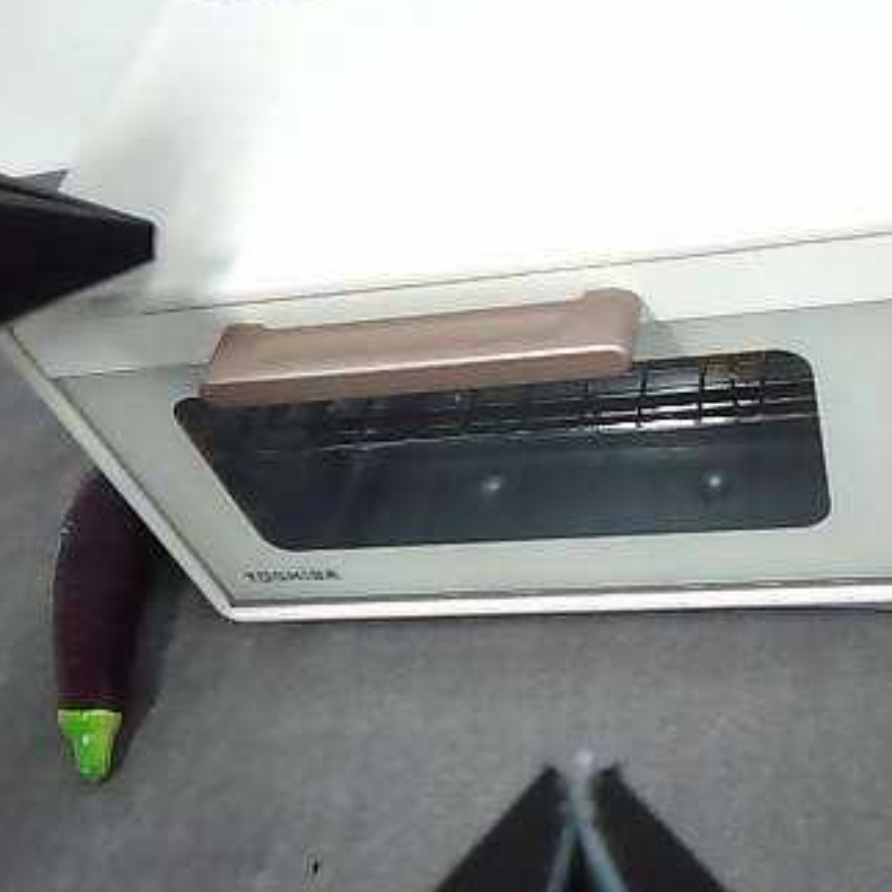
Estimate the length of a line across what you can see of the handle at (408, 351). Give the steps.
Physical size ≈ 13.3 cm
Endpoints: (206, 371), (635, 330)
Apparent size = √((635 − 206)² + (371 − 330)²) = 431 px
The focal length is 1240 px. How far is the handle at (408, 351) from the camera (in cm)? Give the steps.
Distance = focal length × physical size ÷ apparent size = 1240 × 13.3 ÷ 431 = 38.3 cm
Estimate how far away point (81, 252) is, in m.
0.370
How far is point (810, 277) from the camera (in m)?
0.349
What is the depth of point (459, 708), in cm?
51.3
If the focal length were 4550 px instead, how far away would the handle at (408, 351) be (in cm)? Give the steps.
Distance = focal length × physical size ÷ apparent size = 4550 × 13.3 ÷ 431 = 140.4 cm
